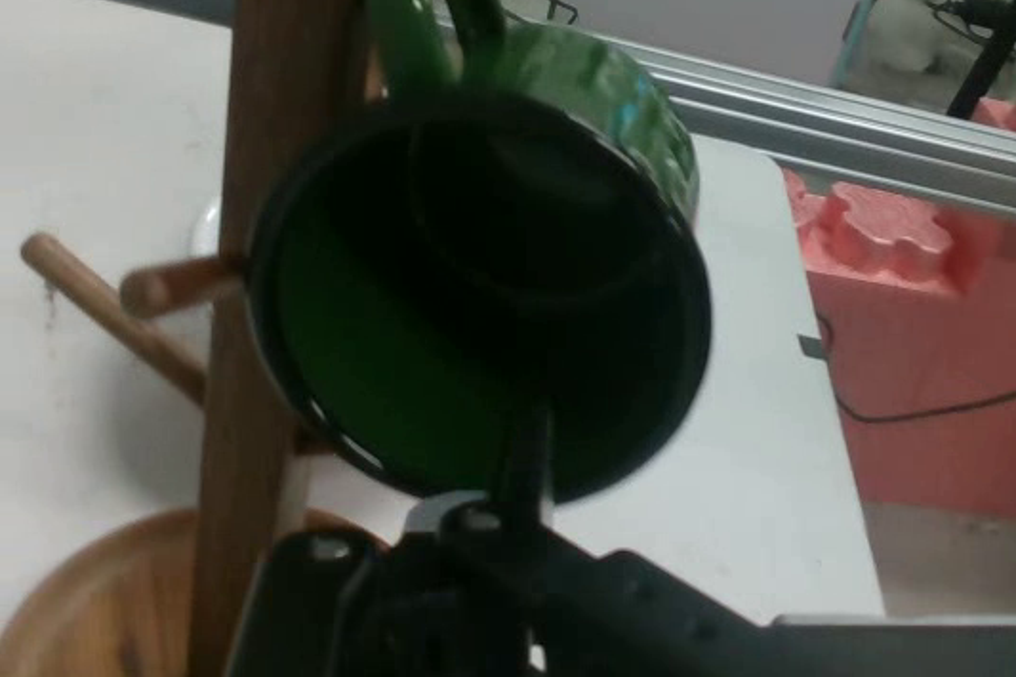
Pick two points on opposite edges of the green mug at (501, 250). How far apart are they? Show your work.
Real size ≈ 10.5 cm
Edge pixels: (398, 487), (594, 40)
Size in the image = √((594 − 398)² + (487 − 40)²) = 488 px
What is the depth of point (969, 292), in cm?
119.0
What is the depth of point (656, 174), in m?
0.212
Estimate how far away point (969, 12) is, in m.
2.878
